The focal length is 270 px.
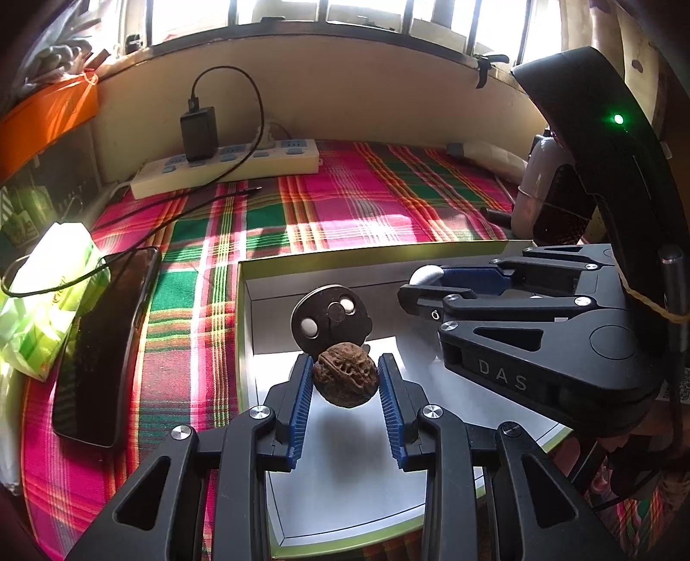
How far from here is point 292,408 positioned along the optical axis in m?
0.079

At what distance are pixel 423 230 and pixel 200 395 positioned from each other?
0.229 m

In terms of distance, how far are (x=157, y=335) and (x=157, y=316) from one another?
0.016 metres

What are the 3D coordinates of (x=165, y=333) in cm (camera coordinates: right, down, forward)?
(-11.8, 2.6, 14.4)

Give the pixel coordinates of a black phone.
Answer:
[108,341]

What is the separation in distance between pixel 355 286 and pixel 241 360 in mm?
95

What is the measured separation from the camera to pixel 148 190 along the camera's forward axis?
9.97 inches

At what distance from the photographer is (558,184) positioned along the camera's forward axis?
189mm

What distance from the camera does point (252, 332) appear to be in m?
0.151

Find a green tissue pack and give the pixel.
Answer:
(47, 298)

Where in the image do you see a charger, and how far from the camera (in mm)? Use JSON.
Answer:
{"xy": [199, 134], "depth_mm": 245}

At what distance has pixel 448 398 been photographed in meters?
0.136

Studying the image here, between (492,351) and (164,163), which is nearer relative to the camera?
(492,351)

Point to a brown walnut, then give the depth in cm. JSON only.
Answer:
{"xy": [345, 380], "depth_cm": 10.7}

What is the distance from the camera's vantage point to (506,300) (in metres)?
0.092

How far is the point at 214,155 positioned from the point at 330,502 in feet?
1.217

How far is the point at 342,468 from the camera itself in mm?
108

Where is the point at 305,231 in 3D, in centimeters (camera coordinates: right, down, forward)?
(-3.4, -5.2, 21.9)

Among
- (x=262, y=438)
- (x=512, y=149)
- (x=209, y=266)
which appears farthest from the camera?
(x=512, y=149)

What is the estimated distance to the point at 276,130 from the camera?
1.168ft

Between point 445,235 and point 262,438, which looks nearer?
point 262,438
